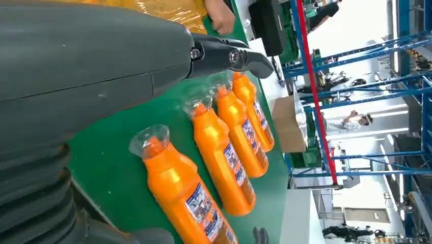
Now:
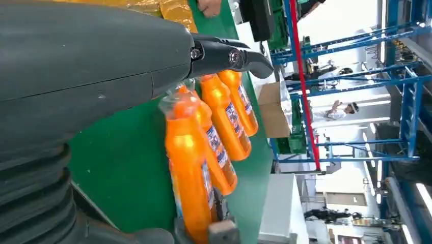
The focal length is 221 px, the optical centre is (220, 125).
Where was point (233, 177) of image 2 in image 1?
[251, 195]
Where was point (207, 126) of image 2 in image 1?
[225, 143]
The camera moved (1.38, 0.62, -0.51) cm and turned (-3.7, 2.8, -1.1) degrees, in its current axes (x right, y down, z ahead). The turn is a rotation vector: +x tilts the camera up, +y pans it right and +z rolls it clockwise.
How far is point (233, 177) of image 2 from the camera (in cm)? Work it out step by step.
Match in image 1: (251, 195)
Lens distortion: small
Corrected for the turn = (251, 195) rotated by (3.7, -2.8, 1.1) degrees = (238, 180)
Disparity in x = 238 - 233 = 5 px, too small to triangulate
Depth: about 51.2 cm
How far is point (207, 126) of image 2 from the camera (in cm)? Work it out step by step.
Match in image 1: (225, 143)
Lens distortion: small
Corrected for the turn = (225, 143) rotated by (3.7, -2.8, 1.1) degrees = (214, 129)
Disparity in x = 214 - 207 = 7 px, too small to triangulate
Depth: about 44.3 cm
